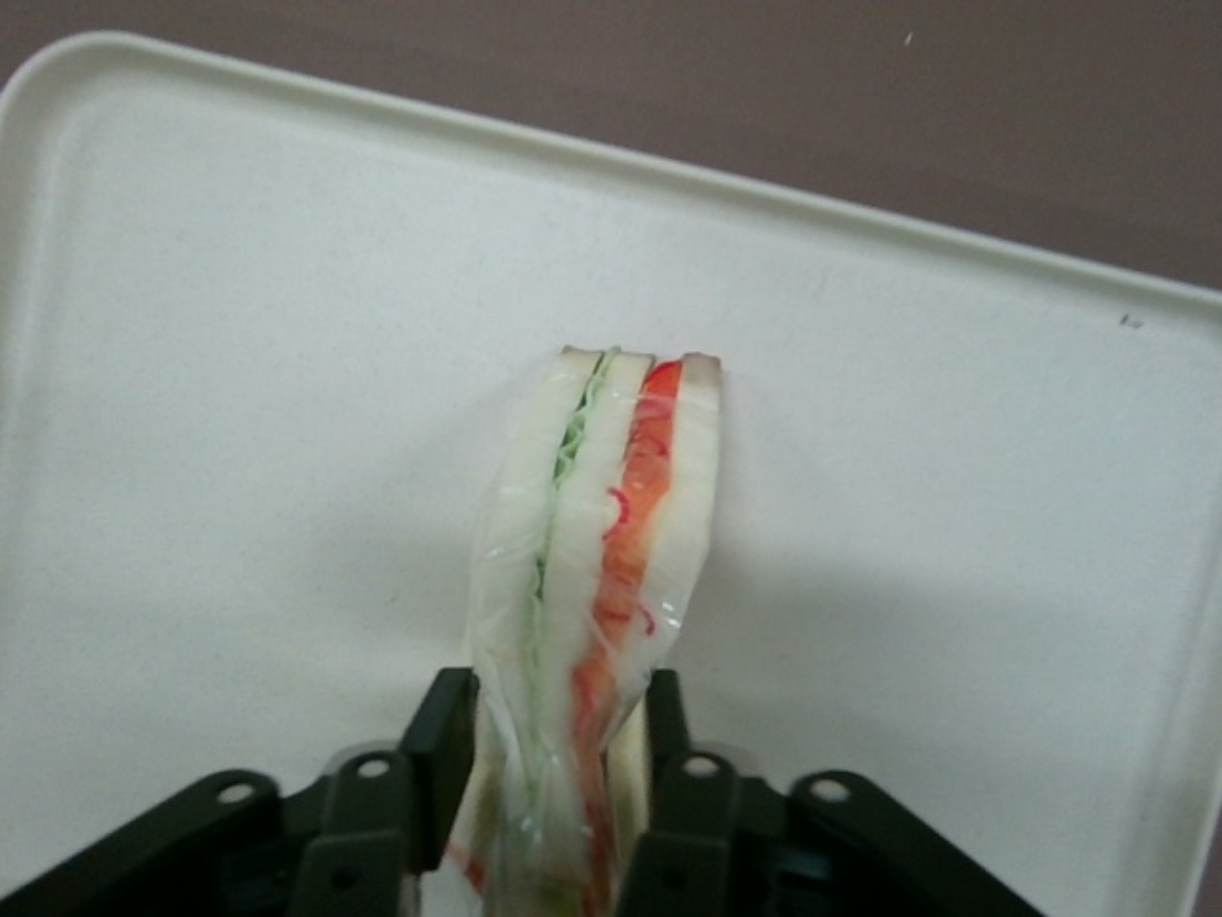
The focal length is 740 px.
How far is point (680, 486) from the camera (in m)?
0.17
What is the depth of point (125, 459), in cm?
21.6
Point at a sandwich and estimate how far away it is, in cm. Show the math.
Location: (592, 574)
Endpoints: (468, 616), (670, 647)
Apparent span = sqrt((670 - 468)^2 + (647 - 616)^2) = 204 px
True span: about 4.3 cm
Depth = focal length * true span / apparent span = 740 * 4.3 / 204 = 15.6 cm
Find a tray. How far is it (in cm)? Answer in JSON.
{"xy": [230, 381], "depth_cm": 21.5}
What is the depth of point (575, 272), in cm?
21.5
